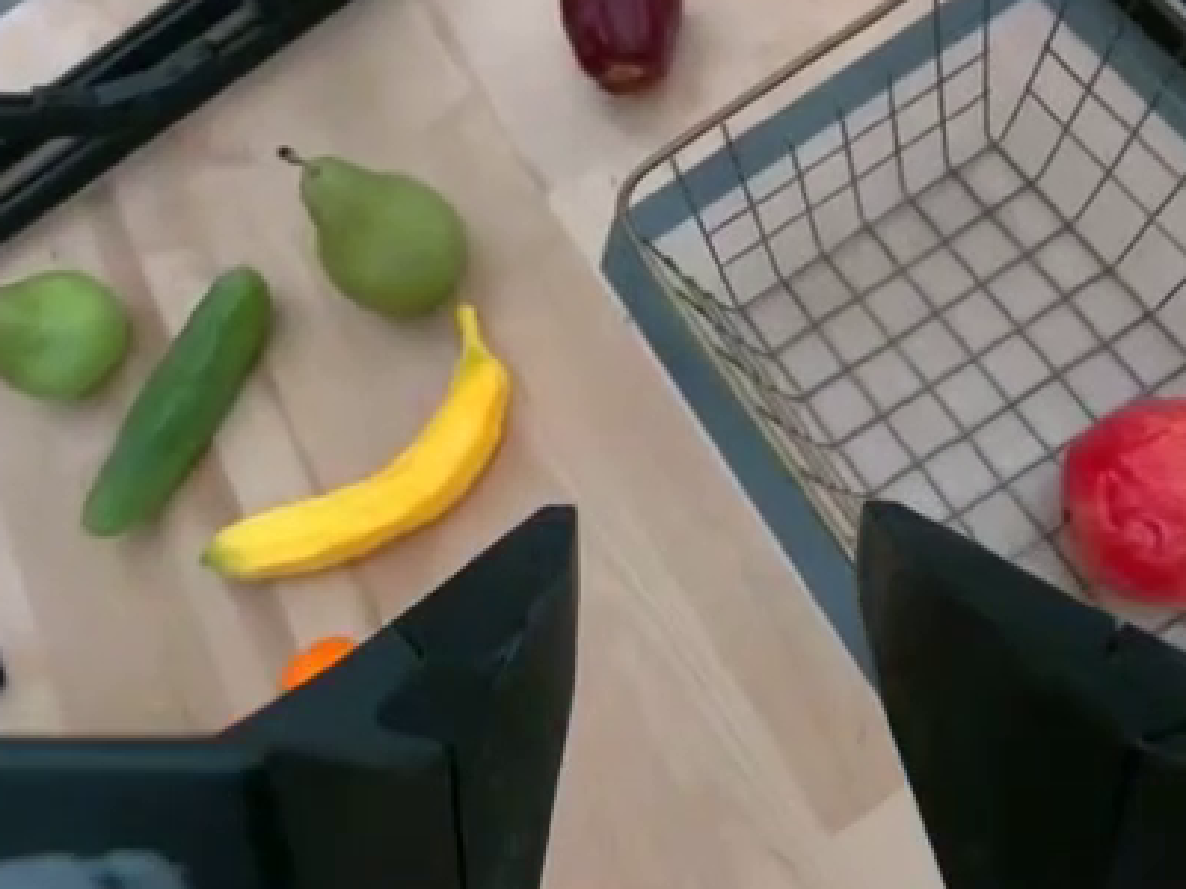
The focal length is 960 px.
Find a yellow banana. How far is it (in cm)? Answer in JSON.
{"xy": [333, 528], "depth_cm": 47.6}
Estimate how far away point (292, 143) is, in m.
0.598
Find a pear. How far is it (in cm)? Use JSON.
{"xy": [392, 241], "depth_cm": 48.6}
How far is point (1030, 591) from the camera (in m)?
0.080
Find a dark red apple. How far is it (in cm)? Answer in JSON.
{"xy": [1175, 499], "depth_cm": 35.2}
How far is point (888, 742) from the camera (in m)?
0.414
